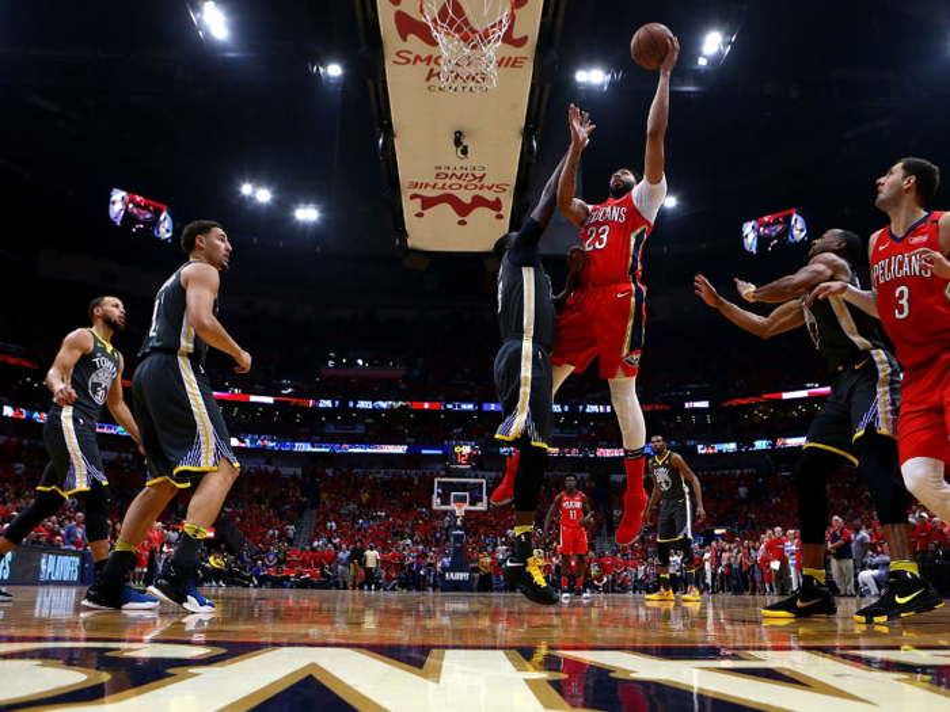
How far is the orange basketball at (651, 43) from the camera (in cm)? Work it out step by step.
Endpoints: (651, 22), (651, 70)
True span ≈ 28.3 cm
Span in the image = 70 - 22 = 48 px
Focal length ≈ 690 px
Depth = focal length × true span / span in the image = 690 × 28.3 / 48 = 406.8 cm
